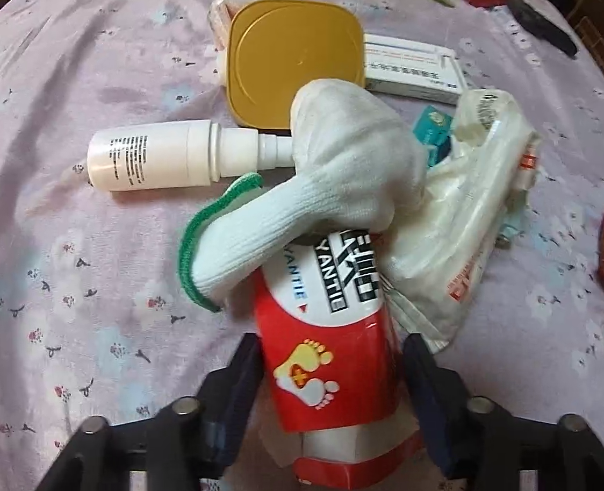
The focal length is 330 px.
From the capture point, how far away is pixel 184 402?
0.08m

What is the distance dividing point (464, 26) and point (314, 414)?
352 mm

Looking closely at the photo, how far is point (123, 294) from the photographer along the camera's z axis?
127 millimetres

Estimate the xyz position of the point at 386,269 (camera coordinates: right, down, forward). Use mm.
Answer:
(33, 9, 126)

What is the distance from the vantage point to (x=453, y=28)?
0.24m

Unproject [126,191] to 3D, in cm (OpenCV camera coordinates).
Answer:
(-8.6, -2.6, 14.3)

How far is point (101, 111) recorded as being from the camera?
159 mm

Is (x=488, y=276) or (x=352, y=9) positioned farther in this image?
(x=352, y=9)

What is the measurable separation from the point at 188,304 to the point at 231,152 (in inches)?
2.58

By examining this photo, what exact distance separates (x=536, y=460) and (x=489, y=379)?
0.09 metres

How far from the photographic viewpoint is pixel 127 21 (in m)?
0.19

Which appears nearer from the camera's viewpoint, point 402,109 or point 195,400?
point 195,400

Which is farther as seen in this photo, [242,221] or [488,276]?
[488,276]

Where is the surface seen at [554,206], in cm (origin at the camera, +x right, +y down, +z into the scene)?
(17.6, -2.9, 18.1)

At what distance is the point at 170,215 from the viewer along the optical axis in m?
0.14

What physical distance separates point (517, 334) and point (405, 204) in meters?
0.10

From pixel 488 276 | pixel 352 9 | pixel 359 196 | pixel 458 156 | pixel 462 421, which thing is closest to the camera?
pixel 462 421

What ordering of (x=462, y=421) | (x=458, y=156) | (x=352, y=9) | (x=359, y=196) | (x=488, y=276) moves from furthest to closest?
(x=352, y=9) → (x=488, y=276) → (x=458, y=156) → (x=359, y=196) → (x=462, y=421)

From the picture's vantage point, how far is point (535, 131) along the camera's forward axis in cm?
11.3

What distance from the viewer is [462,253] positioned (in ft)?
0.38

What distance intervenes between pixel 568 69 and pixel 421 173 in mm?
411

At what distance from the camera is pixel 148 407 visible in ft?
0.37

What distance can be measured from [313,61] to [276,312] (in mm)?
108
